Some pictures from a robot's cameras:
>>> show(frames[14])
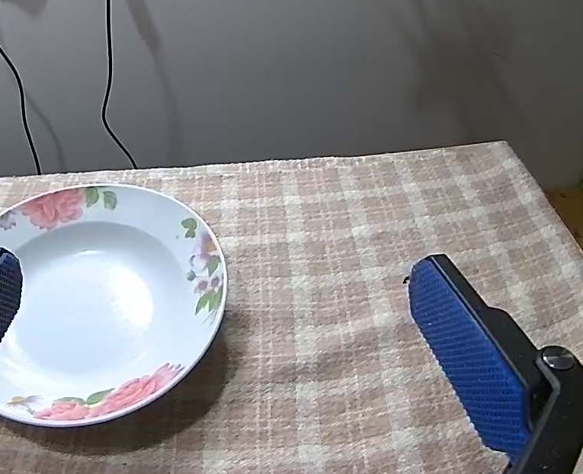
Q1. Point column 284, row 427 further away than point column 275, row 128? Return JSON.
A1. {"value": false}

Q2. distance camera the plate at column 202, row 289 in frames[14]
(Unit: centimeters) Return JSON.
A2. {"value_cm": 26.0}

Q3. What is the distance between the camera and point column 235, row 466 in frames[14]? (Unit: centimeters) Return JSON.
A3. {"value_cm": 21.3}

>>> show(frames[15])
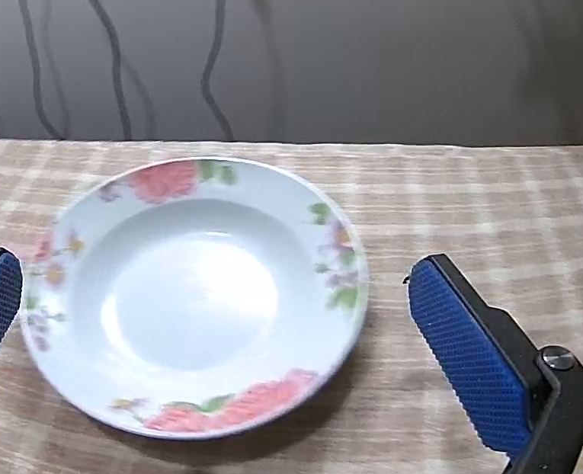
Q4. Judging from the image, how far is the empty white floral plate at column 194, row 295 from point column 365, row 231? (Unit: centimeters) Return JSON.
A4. {"value_cm": 11.4}

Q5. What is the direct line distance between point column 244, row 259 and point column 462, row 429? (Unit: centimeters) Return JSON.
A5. {"value_cm": 15.7}

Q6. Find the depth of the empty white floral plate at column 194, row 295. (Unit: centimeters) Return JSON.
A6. {"value_cm": 25.9}

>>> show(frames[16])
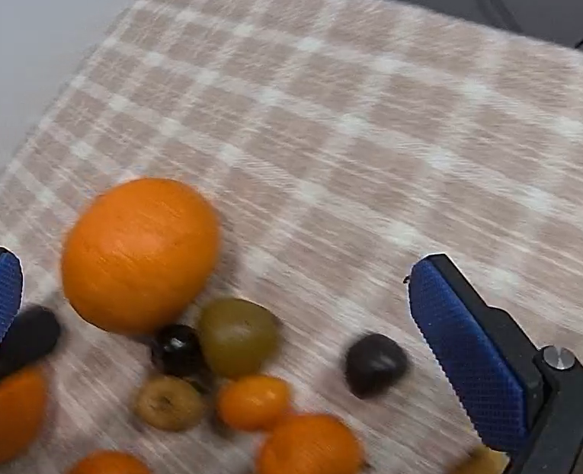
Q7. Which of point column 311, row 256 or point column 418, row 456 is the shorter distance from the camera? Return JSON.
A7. {"value": "point column 418, row 456"}

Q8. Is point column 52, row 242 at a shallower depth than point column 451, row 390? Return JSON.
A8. {"value": false}

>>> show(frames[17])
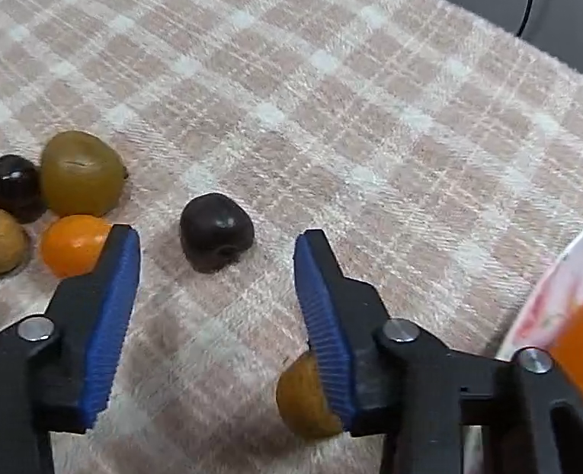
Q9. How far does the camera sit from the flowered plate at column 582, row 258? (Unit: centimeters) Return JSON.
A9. {"value_cm": 12.8}

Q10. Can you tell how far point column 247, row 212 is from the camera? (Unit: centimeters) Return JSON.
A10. {"value_cm": 17.0}

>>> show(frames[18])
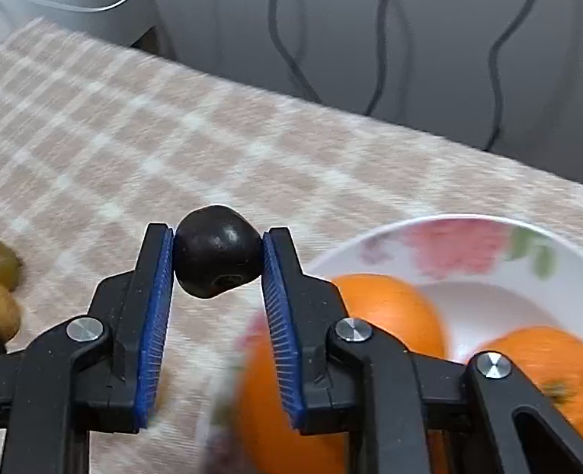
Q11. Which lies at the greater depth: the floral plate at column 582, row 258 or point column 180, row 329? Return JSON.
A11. {"value": "point column 180, row 329"}

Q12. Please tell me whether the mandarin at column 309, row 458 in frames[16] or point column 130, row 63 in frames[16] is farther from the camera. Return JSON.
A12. {"value": "point column 130, row 63 in frames[16]"}

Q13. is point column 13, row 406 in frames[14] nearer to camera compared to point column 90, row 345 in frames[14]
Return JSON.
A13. {"value": true}

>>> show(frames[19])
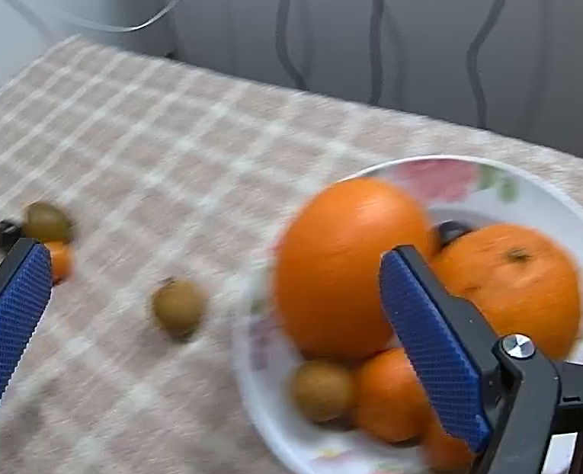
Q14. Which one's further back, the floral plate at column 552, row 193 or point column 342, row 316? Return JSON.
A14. {"value": "floral plate at column 552, row 193"}

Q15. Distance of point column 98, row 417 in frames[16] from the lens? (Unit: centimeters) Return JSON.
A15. {"value_cm": 20.6}

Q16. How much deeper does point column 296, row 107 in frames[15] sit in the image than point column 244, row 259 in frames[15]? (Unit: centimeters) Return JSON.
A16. {"value_cm": 26.1}

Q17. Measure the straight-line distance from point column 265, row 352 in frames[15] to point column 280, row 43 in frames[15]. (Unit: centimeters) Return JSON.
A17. {"value_cm": 35.8}

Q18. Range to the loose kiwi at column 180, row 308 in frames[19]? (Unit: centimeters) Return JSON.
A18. {"value_cm": 22.5}

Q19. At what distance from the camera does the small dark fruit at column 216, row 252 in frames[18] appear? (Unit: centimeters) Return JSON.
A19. {"value_cm": 11.4}

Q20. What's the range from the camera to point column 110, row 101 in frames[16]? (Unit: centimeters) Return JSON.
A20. {"value_cm": 27.9}

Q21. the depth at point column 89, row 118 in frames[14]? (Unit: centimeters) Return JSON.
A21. {"value_cm": 52.0}

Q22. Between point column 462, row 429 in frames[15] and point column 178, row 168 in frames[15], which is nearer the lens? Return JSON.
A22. {"value": "point column 462, row 429 in frames[15]"}

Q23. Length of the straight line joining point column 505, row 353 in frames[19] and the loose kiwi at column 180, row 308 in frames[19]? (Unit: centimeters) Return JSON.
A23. {"value_cm": 17.2}

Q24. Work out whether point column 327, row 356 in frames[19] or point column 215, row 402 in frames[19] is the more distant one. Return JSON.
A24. {"value": "point column 215, row 402 in frames[19]"}

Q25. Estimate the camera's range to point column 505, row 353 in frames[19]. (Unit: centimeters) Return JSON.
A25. {"value_cm": 8.1}

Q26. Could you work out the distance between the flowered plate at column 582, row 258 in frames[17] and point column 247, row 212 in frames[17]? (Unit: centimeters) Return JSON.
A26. {"value_cm": 11.8}

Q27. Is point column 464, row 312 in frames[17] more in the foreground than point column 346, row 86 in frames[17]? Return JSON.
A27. {"value": true}

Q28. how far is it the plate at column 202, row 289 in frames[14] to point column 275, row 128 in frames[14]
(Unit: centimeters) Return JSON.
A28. {"value_cm": 35.0}

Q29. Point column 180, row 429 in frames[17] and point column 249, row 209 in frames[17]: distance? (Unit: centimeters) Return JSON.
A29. {"value_cm": 8.1}

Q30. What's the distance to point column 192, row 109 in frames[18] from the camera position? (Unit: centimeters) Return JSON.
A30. {"value_cm": 28.5}

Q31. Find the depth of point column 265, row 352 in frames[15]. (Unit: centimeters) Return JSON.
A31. {"value_cm": 23.4}

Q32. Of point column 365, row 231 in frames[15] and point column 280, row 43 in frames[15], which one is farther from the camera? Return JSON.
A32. {"value": "point column 280, row 43 in frames[15]"}

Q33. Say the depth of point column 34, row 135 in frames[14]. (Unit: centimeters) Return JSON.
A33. {"value_cm": 52.5}

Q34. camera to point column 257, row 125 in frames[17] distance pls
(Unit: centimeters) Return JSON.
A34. {"value_cm": 18.3}

